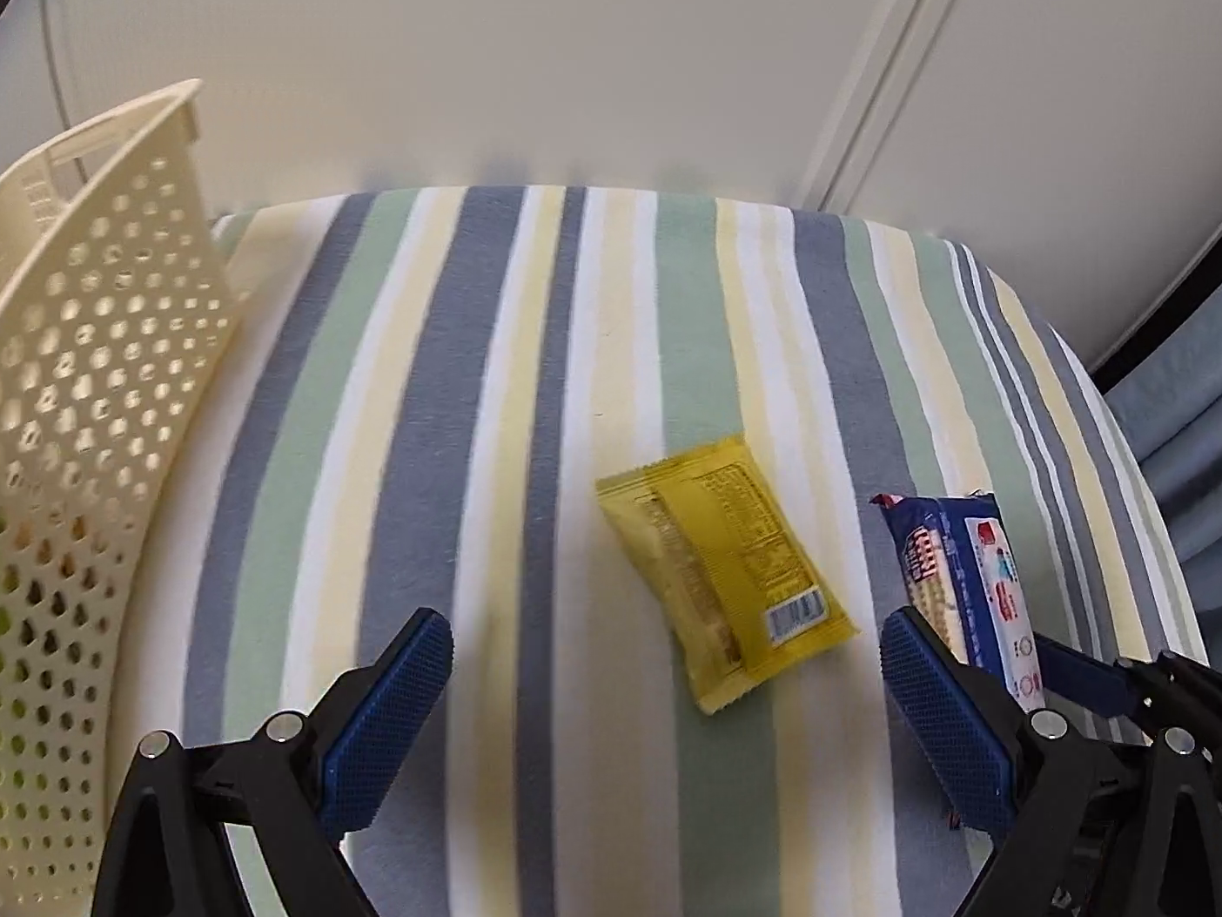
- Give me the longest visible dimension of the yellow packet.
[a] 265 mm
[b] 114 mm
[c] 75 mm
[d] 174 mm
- [c] 75 mm
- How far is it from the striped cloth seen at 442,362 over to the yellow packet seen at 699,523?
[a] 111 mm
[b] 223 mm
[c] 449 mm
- [a] 111 mm
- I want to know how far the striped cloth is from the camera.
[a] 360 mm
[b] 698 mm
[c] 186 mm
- [c] 186 mm
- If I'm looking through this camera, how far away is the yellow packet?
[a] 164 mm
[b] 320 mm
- [a] 164 mm
